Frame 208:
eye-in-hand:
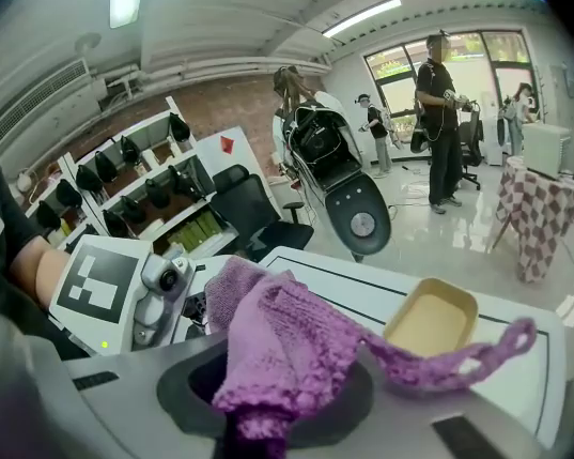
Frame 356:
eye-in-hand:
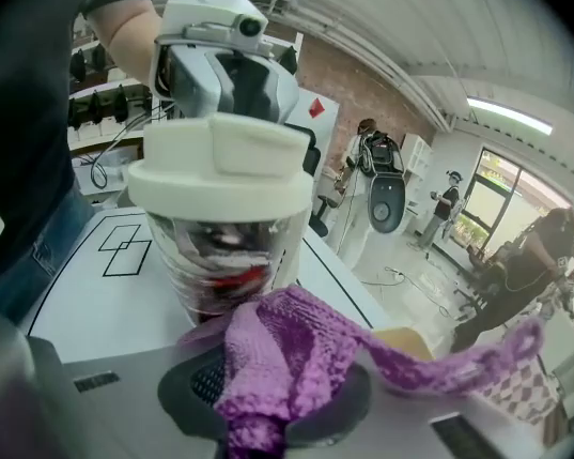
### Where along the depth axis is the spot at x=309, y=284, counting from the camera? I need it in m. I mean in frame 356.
0.31 meters

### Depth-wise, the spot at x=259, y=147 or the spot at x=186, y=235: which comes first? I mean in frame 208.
The spot at x=186, y=235

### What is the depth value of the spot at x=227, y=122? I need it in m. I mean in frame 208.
2.22 meters

